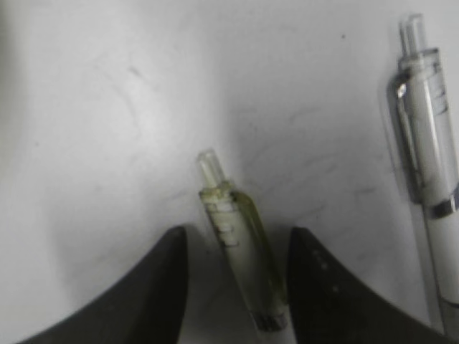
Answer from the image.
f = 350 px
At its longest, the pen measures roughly 7 cm.
